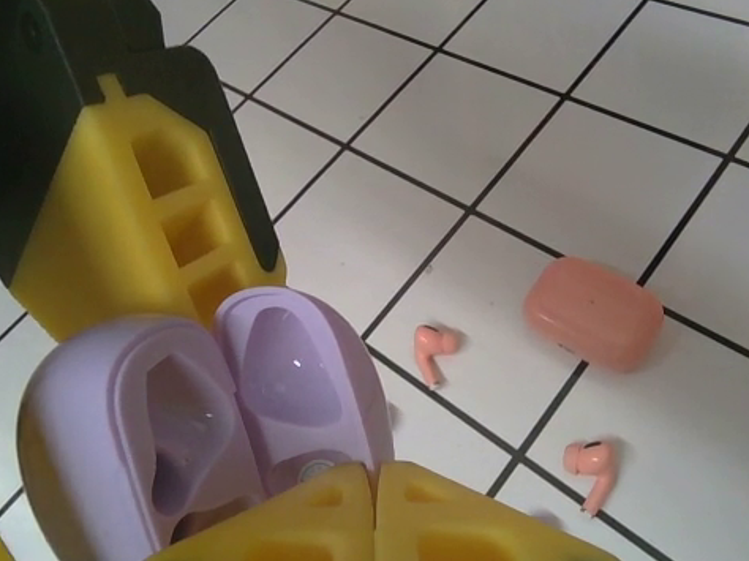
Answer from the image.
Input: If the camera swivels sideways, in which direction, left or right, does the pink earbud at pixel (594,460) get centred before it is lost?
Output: Right
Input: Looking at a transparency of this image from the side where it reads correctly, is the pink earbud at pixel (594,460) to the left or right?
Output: Right
